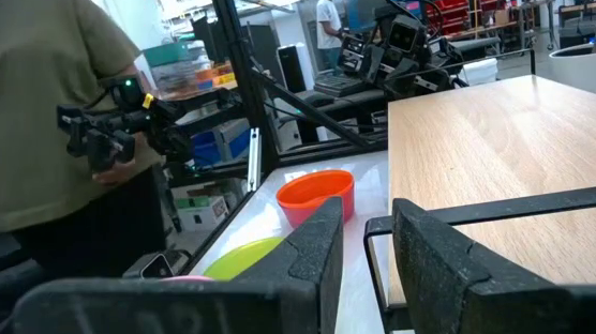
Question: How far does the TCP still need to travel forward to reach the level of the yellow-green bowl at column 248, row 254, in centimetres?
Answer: 24.9 cm

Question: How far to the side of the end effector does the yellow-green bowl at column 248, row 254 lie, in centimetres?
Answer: left: 12.0 cm

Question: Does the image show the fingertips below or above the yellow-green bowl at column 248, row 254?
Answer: above

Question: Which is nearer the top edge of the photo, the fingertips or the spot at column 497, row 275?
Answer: the fingertips

